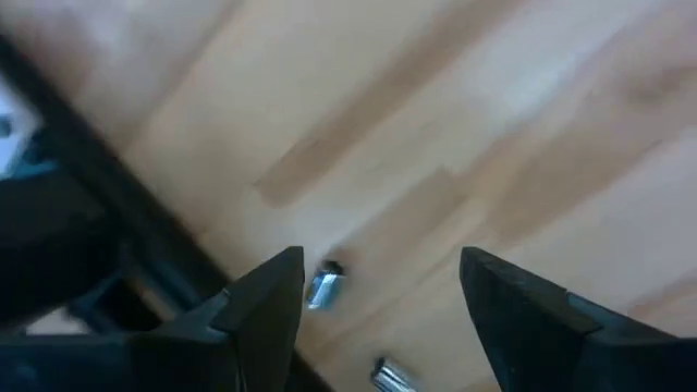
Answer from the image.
<question>Of the small metal fitting @ (323, 285) and the point at (536, 63), which lies nearer to the camera?</question>
<answer>point at (536, 63)</answer>
<question>Tell me the distance from the viewpoint to the point at (586, 49). I need it in meters. Digits only.</question>
<answer>0.114</answer>
<question>What is the depth value of the point at (297, 289) (meters)? Digits only.</question>
<answer>0.095</answer>
<question>For this image, determine the depth of the point at (144, 80). I need it in meters. Digits only.</question>
<answer>0.158</answer>
<question>Range to the point at (66, 317) (meters)? Digits only.</question>
<answer>0.174</answer>
